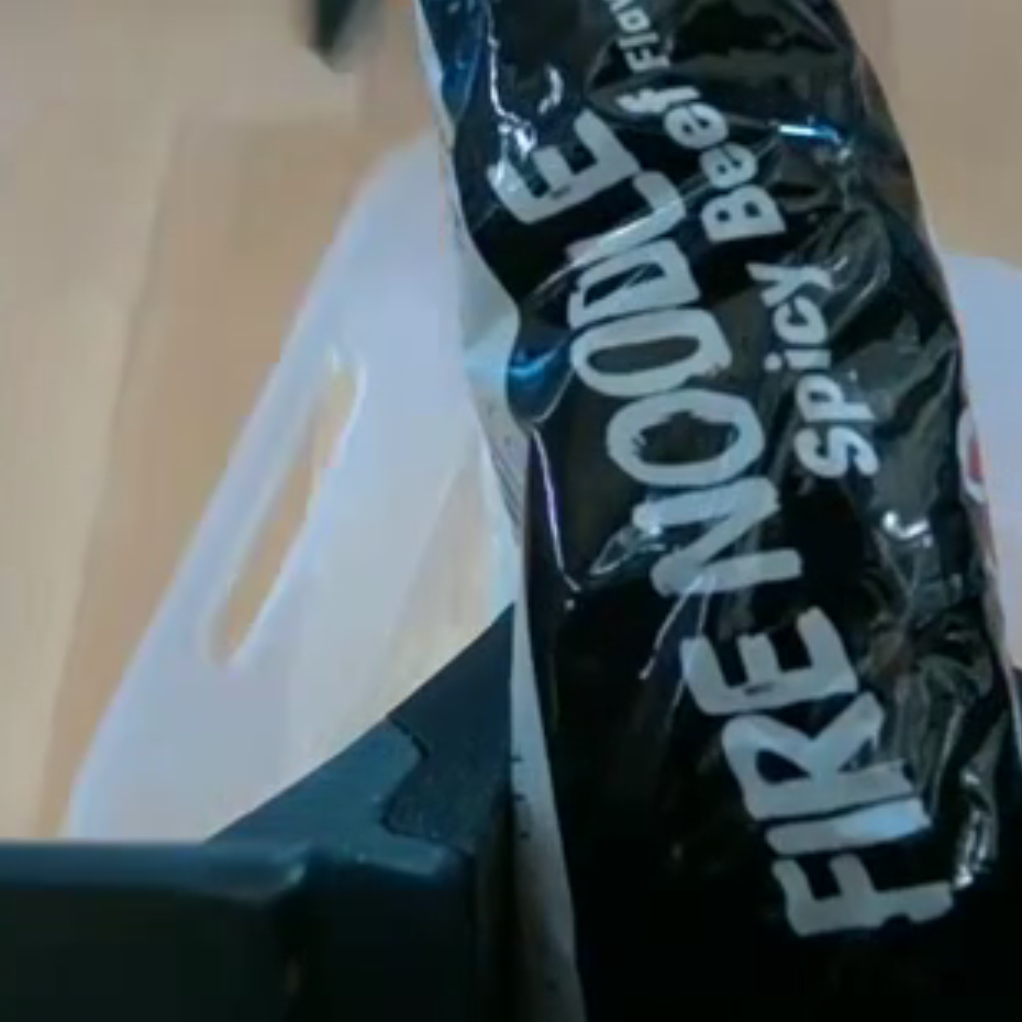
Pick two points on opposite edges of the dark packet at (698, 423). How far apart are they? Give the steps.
Physical size: about 3.1 cm
Endpoints: (496, 448), (961, 391)
Size in the image = sqrt((961 - 496)^2 + (448 - 391)^2) = 468 px
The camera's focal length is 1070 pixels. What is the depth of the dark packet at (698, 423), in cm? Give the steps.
Distance = focal length * physical size / size in the image = 1070 * 3.1 / 468 = 7.1 cm
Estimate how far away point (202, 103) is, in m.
0.276
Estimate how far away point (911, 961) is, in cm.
6.0
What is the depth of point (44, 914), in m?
0.035
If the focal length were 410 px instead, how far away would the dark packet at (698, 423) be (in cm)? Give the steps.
Distance = focal length * physical size / size in the image = 410 * 3.1 / 468 = 2.7 cm
